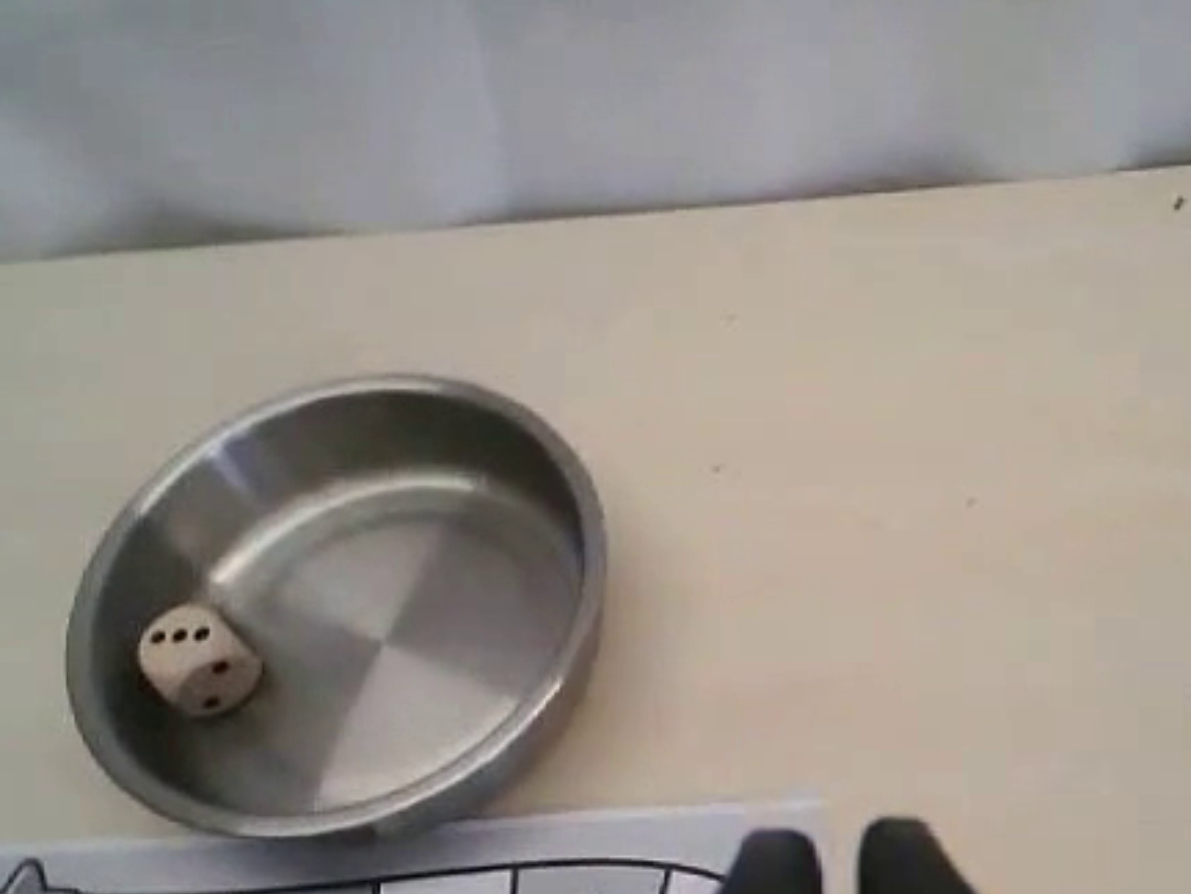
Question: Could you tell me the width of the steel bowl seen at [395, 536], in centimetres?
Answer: About 17.9 cm

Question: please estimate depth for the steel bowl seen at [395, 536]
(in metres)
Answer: About 0.511 m

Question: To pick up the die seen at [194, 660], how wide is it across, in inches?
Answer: About 1.6 in

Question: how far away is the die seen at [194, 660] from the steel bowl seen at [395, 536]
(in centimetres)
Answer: About 8.7 cm

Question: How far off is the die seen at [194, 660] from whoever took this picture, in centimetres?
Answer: About 45.6 cm

